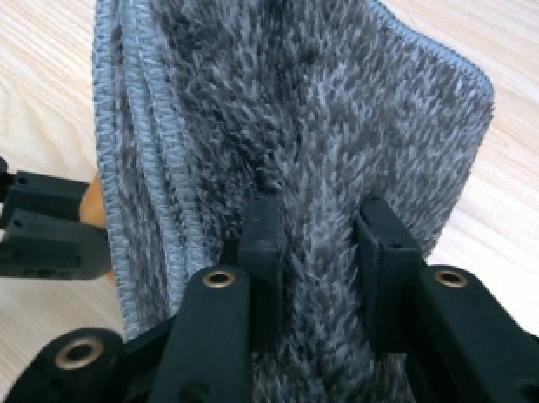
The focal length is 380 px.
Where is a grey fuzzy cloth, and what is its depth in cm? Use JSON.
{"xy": [272, 89], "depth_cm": 9.2}
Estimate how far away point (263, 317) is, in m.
0.074
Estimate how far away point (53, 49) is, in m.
0.286
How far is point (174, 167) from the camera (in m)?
0.091
